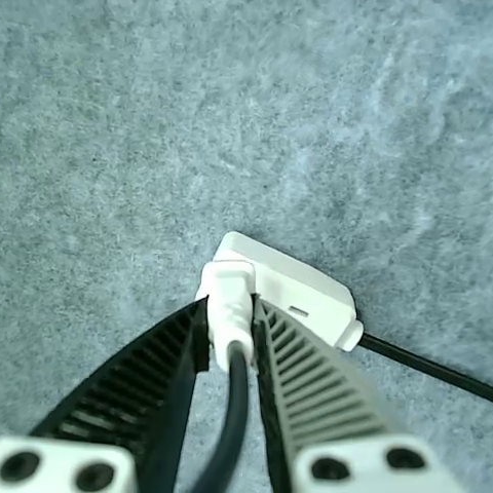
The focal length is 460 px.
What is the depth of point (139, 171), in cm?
16.0
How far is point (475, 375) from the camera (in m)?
0.168
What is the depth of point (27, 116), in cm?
16.0
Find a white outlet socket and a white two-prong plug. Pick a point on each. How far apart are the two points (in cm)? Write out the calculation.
White outlet socket: at (298, 293), depth ≈ 14.5 cm
White two-prong plug: at (228, 293), depth ≈ 12.7 cm
Offset in the image plane ≈ 2.2 cm
Depth offset = 14.5 - 12.7 = 1.8 cm
Total distance = √(offset in the image plane² + depth offset²) = √(2.2² + 1.8²) = 2.8 cm
